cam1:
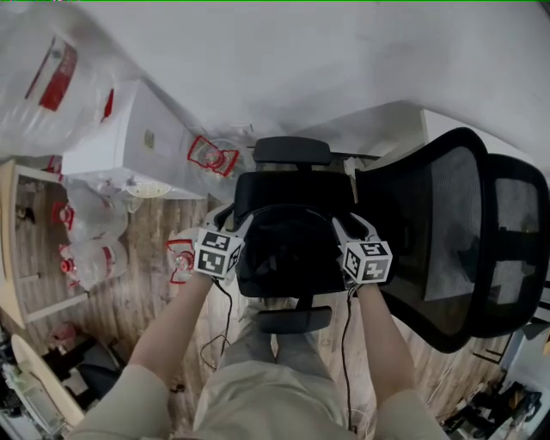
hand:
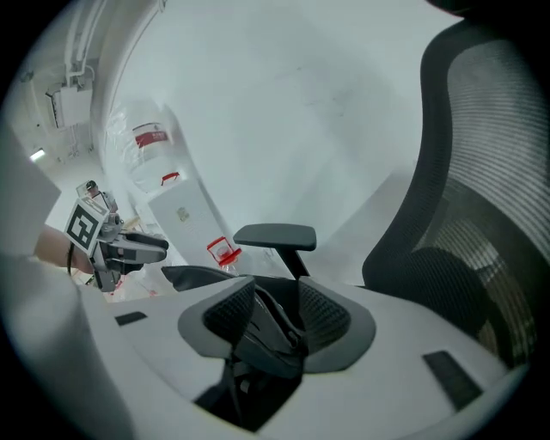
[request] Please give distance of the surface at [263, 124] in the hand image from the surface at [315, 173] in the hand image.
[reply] about 0.251m
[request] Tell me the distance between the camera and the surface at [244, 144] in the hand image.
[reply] about 0.459m
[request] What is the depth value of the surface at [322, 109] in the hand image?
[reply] about 0.315m
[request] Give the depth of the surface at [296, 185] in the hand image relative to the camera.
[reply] about 0.476m
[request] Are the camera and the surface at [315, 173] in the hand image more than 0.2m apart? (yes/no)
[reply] yes
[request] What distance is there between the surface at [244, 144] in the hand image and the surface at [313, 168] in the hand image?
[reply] about 0.277m
